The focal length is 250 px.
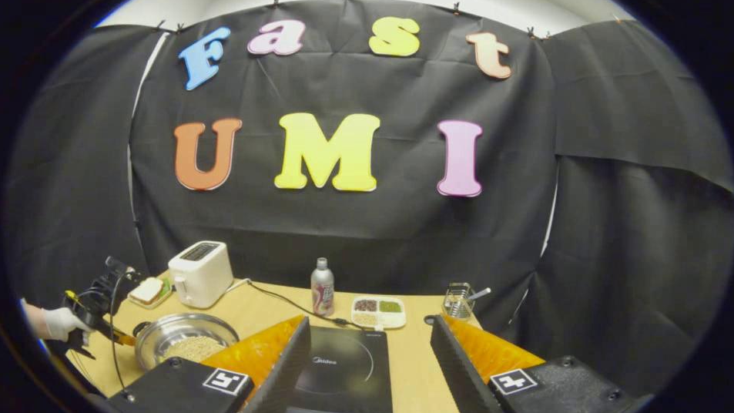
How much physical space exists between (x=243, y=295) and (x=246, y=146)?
599 millimetres

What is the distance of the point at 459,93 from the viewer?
2.620 feet

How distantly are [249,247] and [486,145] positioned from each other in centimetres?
98.8

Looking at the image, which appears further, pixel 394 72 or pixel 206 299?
pixel 394 72

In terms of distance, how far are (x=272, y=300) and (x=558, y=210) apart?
112.3 centimetres

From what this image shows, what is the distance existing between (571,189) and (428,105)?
0.66 meters

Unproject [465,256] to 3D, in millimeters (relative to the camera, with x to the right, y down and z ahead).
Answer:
(373, 212, 872)

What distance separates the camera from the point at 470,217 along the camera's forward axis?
2.790ft

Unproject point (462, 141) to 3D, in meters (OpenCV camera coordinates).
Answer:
(0.338, -0.268, 0.814)

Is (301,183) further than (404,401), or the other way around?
(301,183)

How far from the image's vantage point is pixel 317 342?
0.48 meters

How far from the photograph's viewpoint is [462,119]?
2.662 ft

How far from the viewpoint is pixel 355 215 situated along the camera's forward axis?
86.5cm

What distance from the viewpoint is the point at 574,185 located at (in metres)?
0.69

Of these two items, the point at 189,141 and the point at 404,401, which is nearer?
the point at 404,401

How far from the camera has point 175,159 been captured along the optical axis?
0.77m

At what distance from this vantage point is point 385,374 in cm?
38.3

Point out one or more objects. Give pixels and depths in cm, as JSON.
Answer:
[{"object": "induction cooktop", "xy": [340, 377], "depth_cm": 36.9}]
